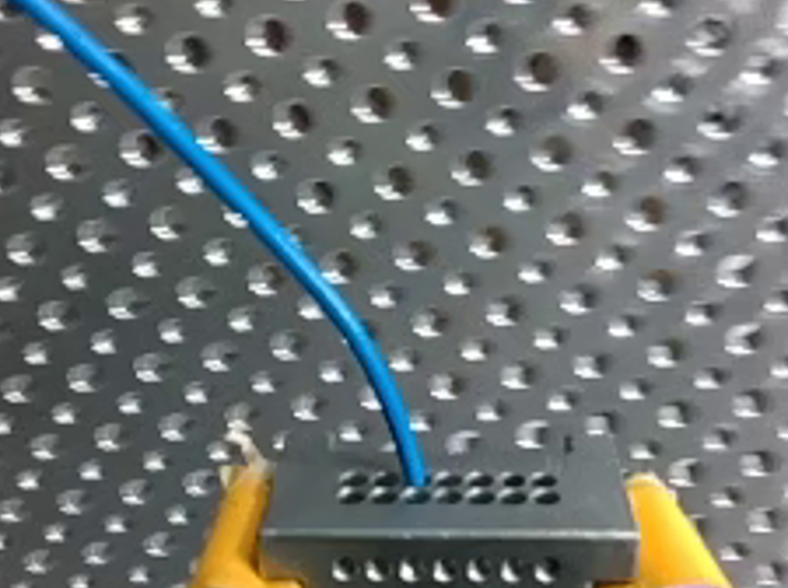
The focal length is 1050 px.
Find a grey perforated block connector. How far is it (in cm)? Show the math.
Pixel: (495, 544)
Edge pixels: (263, 541), (630, 522)
Size in the image = sqrt((630 - 263)**2 + (541 - 522)**2) = 367 px
Actual size ~ 4.3 cm
Depth = focal length * actual size / size in the image = 1050 * 4.3 / 367 = 12.3 cm
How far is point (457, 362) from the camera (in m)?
0.286
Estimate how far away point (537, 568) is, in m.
0.126
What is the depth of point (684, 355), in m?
0.282
